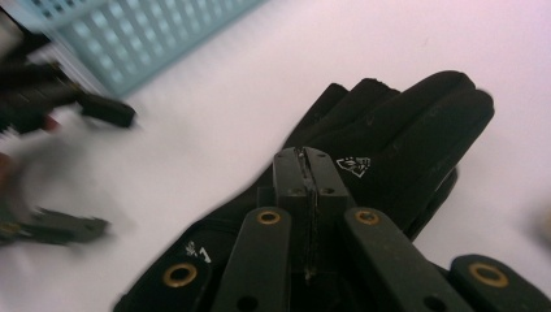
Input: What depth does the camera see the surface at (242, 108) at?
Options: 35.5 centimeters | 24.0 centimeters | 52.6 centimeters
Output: 24.0 centimeters
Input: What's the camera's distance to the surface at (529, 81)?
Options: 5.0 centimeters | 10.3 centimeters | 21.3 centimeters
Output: 21.3 centimeters
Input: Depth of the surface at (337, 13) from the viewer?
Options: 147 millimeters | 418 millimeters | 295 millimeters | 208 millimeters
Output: 295 millimeters
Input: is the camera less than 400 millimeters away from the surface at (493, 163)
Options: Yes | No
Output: Yes
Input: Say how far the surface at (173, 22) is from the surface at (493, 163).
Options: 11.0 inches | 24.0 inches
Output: 11.0 inches
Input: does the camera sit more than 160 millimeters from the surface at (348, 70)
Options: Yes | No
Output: Yes
